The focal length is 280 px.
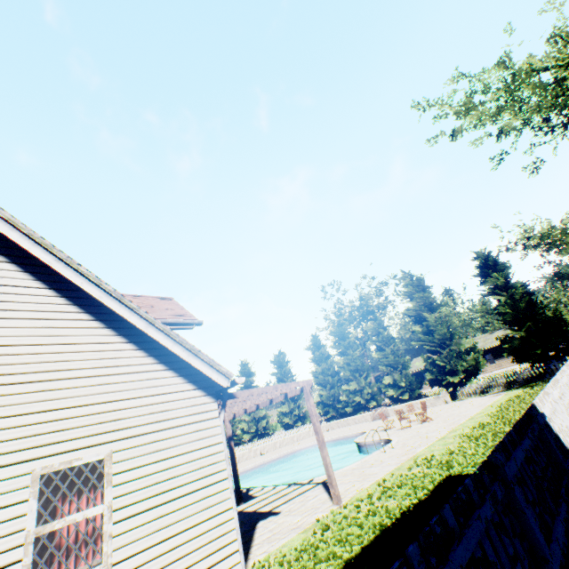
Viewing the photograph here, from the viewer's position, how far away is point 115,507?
4.55 m

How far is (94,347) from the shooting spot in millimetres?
5453

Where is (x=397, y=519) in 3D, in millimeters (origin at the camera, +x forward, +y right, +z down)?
(5312, 2117, 4391)

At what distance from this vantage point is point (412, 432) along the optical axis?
15188 mm

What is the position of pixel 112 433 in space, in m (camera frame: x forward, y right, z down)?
(4.99, -3.02, 2.61)

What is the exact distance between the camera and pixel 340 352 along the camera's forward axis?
35.9 metres

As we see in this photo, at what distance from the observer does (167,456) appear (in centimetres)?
534

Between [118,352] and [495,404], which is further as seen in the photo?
[495,404]

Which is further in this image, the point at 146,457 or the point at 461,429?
the point at 461,429

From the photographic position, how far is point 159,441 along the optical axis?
17.6 feet

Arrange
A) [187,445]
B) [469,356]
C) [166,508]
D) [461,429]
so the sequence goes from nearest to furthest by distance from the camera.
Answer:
1. [166,508]
2. [187,445]
3. [461,429]
4. [469,356]

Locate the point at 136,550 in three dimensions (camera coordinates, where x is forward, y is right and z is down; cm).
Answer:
(447, -233, 418)

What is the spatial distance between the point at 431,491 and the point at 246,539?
449 cm

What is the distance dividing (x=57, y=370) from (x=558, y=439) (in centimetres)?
934

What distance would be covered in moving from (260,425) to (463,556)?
47560 mm

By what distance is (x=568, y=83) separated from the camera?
45.7 feet

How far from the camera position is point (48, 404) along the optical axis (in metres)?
4.64

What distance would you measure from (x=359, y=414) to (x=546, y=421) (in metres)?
28.2

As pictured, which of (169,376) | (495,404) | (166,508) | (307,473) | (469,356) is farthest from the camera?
(469,356)

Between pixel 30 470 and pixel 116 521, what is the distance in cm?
151

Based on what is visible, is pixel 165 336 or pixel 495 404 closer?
pixel 165 336

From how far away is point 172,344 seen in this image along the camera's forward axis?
6027 mm

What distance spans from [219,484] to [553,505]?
532 cm
